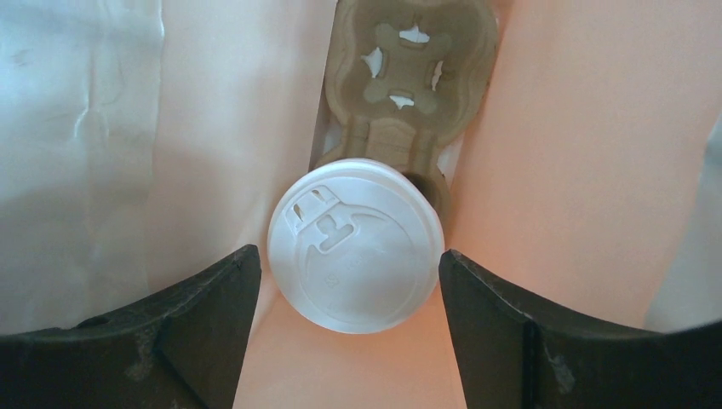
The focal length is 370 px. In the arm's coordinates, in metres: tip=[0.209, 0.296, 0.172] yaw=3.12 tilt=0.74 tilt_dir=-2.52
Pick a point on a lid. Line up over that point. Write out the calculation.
Lid: pixel (357, 234)
Going straight down, the gripper lands at: (349, 253)
Error right in the picture ≈ -0.001 m
Error up in the picture ≈ 0.012 m
Picture right, in the arm's axes = (cos(yaw), sin(yaw)) = (cos(3.12), sin(3.12)) = (-1.000, 0.022)
Picture up, in the arm's axes = (-sin(yaw), cos(yaw)) = (-0.022, -1.000)
Move = error right · picture right + error up · picture up = -0.001 · (-1.000, 0.022) + 0.012 · (-0.022, -1.000) = (0.001, -0.012) m
New position = tip + move = (0.209, 0.296) + (0.001, -0.012) = (0.210, 0.284) m
Length of the move = √(0.001² + (-0.012)²) = 0.012 m
Already lined up (within 0.02 m)? 0.012 < 0.02, so yes
